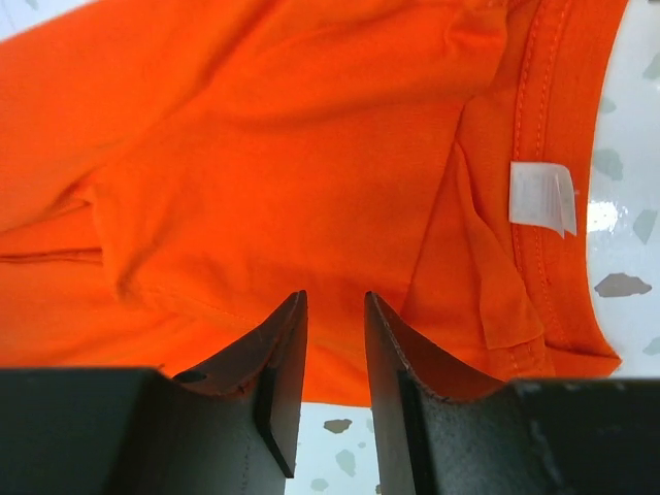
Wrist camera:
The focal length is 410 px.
Within the frame, could more equal-width items be lined up side by side to the right of the small white tag at column 541, row 201 than to its left?
Answer: no
Which direction, right or left, would you tug the orange t-shirt at column 213, row 159 to get it nearer the middle of the image?
Answer: right
